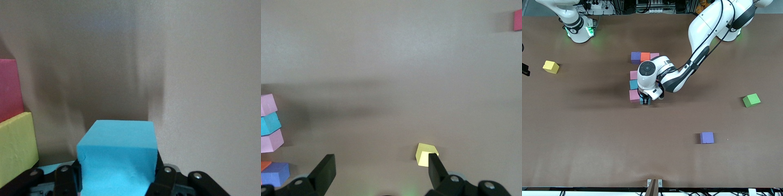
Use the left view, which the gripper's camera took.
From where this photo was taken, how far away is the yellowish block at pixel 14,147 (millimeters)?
157 mm
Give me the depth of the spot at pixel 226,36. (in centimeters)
16.6 cm
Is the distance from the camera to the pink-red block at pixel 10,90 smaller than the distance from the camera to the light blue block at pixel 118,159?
Nope
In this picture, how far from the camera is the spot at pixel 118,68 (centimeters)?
17.3 cm
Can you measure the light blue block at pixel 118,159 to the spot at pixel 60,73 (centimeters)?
11.6 cm
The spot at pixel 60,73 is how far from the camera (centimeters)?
17.3 cm
